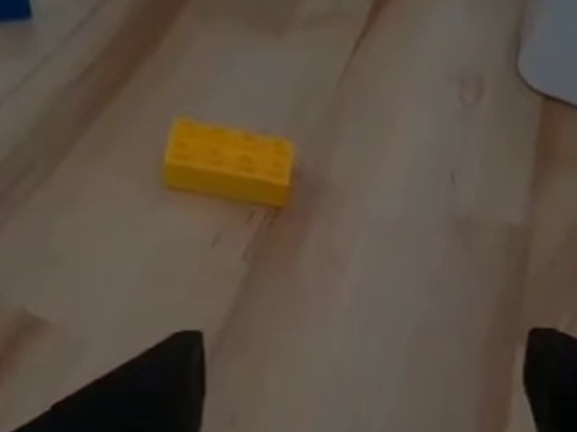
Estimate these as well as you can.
The yellow brick seen at (227, 163) is approximately 0.04 metres in width.
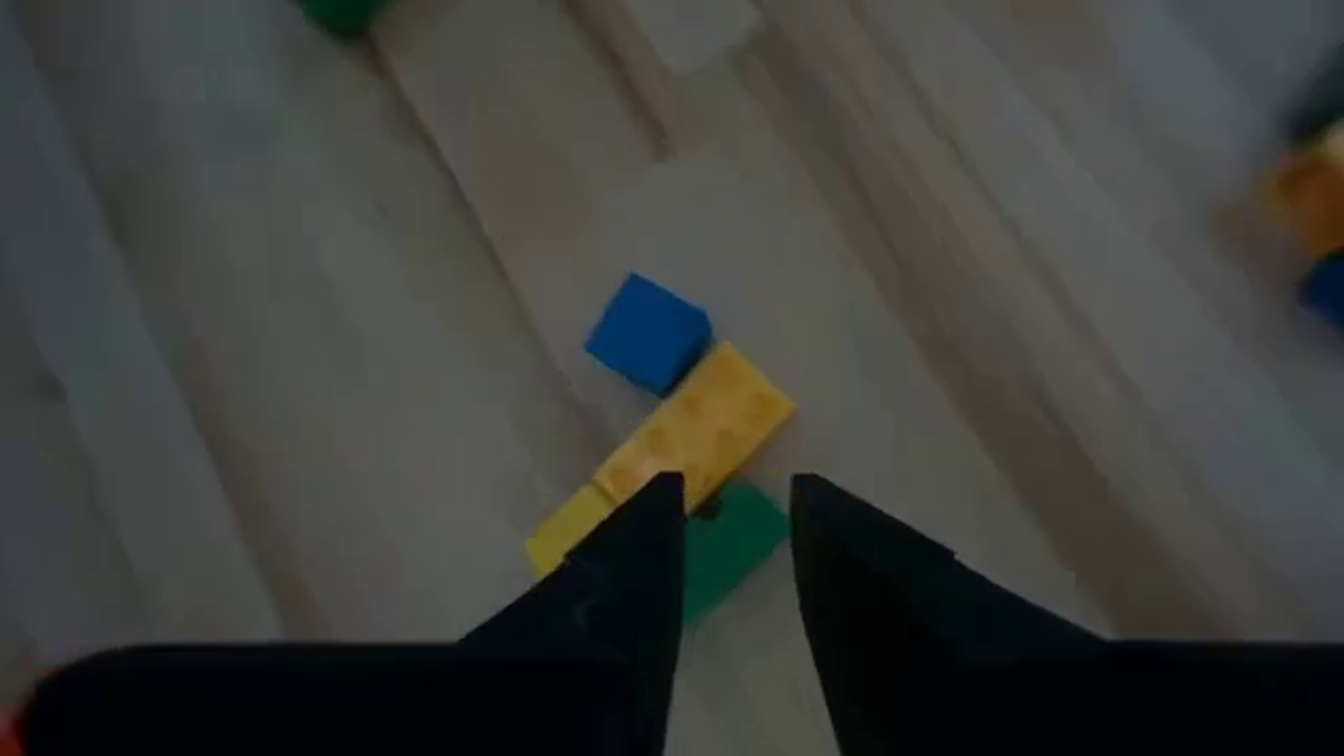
The blue cube seen at (645, 332) is approximately 0.03 metres in width.
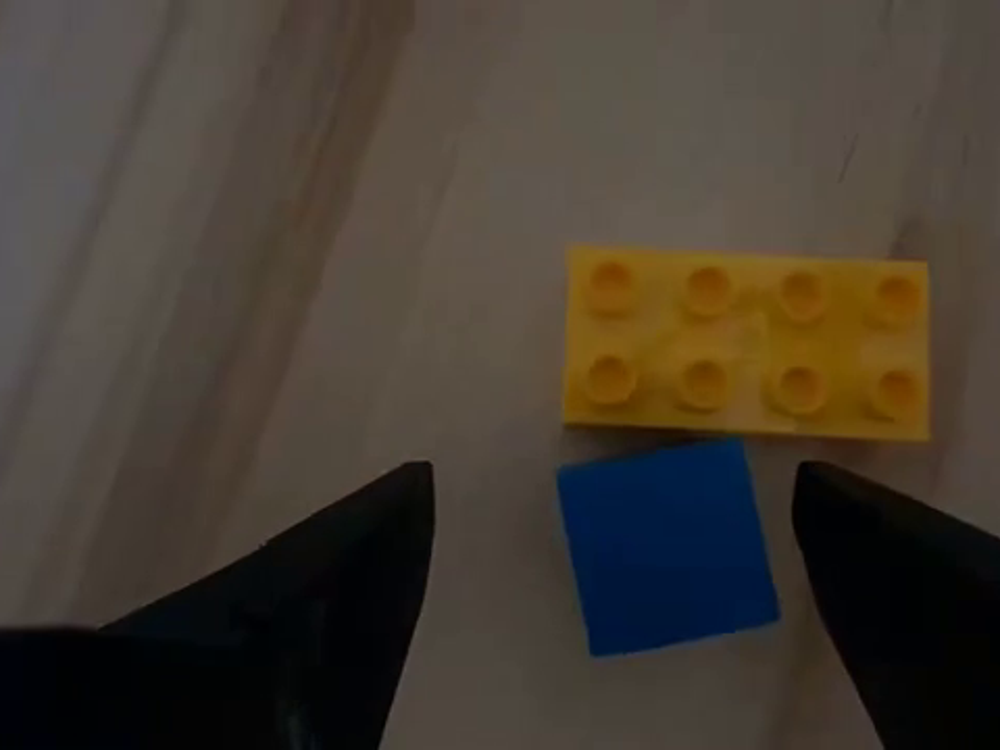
The small blue cube seen at (665, 546) is approximately 0.03 metres in width.
